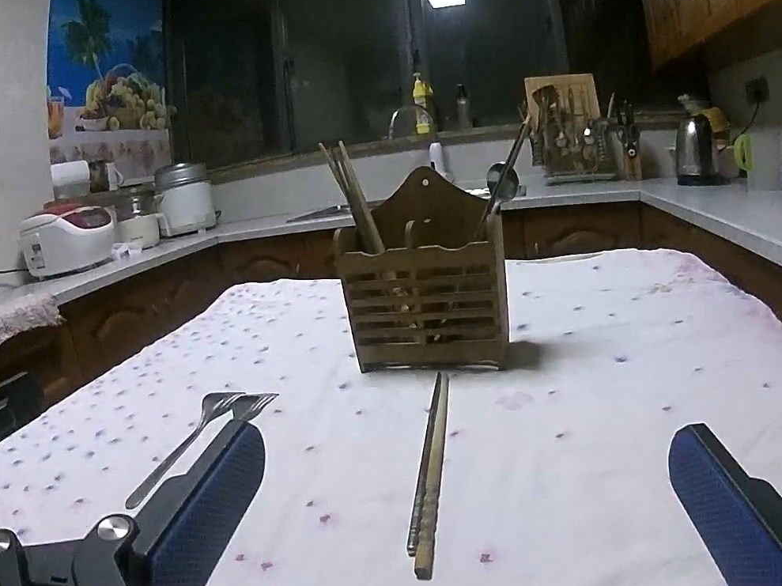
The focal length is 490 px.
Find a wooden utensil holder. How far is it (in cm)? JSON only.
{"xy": [428, 300], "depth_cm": 43.4}
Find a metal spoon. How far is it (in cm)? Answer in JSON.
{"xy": [217, 403], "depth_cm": 40.4}
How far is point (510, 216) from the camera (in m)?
1.448
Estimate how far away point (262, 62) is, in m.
2.101
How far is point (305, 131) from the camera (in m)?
2.159
